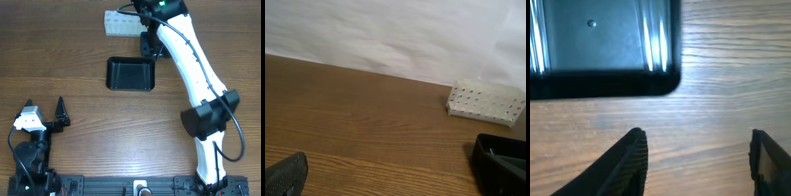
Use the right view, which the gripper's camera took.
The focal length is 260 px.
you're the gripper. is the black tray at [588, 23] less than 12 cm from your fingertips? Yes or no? no
